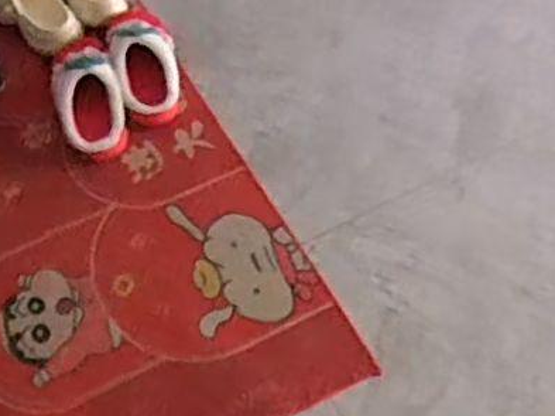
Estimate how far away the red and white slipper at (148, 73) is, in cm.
151.2
